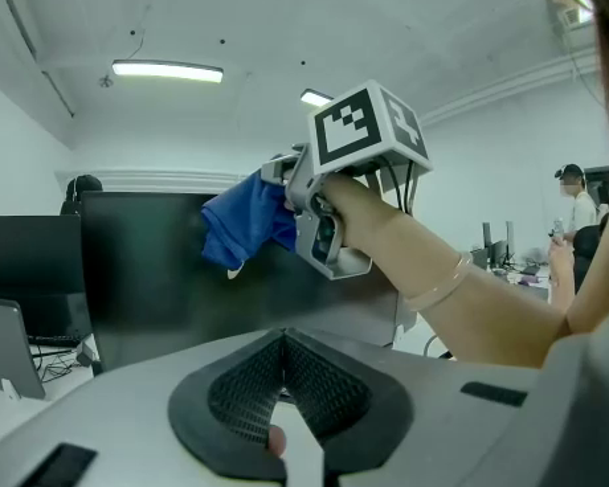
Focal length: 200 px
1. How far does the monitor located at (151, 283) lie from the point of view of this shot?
22.4 cm.
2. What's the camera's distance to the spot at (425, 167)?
14.8 cm.
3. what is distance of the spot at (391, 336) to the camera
48.2 cm.
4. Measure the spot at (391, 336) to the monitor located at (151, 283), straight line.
53.4 cm.
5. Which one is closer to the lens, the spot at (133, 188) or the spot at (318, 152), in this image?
The spot at (318, 152).
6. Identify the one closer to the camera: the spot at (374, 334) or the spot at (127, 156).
The spot at (374, 334).
